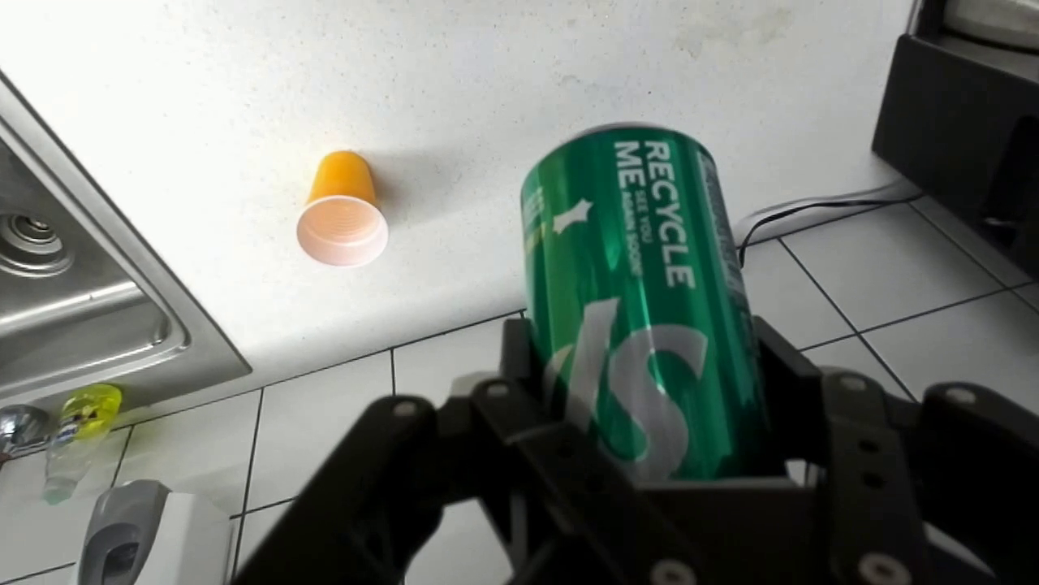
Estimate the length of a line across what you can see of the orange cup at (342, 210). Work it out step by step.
Actual size ≈ 13.2 cm
Opposite edges: (342, 150), (342, 266)
Size in the image = 266 - 150 = 116 px
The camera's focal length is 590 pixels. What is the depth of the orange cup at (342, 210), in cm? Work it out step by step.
Distance = focal length × actual size / size in the image = 590 × 13.2 / 116 = 67.1 cm
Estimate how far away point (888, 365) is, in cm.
72.5
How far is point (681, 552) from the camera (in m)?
0.072
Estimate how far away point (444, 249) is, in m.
0.789
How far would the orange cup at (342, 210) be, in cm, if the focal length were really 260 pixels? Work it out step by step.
Distance = focal length × actual size / size in the image = 260 × 13.2 / 116 = 29.6 cm
